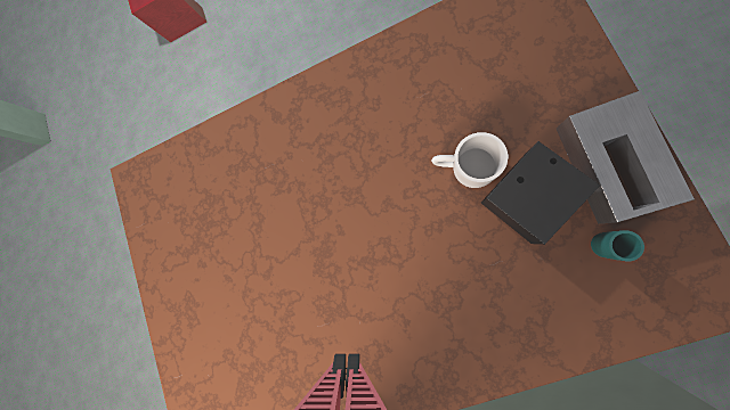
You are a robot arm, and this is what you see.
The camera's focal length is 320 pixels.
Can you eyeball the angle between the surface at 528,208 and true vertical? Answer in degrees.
approx. 90°
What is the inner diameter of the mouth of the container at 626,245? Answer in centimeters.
approx. 3.3 centimeters
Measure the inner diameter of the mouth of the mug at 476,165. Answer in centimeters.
approx. 6.3 centimeters
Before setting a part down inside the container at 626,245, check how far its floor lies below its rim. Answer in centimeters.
approx. 5.3 centimeters
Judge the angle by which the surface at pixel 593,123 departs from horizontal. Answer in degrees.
approx. 0°
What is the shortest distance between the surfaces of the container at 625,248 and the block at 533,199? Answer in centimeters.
approx. 5.5 centimeters
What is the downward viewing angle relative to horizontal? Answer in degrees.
approx. 76°
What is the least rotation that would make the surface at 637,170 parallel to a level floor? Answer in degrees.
approx. 89°
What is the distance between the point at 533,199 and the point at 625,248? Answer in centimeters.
approx. 14.9 centimeters
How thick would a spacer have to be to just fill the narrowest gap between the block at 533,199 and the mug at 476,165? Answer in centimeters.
approx. 0.8 centimeters
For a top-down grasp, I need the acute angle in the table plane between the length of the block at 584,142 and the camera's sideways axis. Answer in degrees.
approx. 72°
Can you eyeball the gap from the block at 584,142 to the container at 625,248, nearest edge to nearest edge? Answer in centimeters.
approx. 1.2 centimeters
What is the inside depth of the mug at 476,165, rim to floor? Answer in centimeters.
approx. 6.1 centimeters
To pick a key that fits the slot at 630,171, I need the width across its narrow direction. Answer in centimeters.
approx. 3.2 centimeters
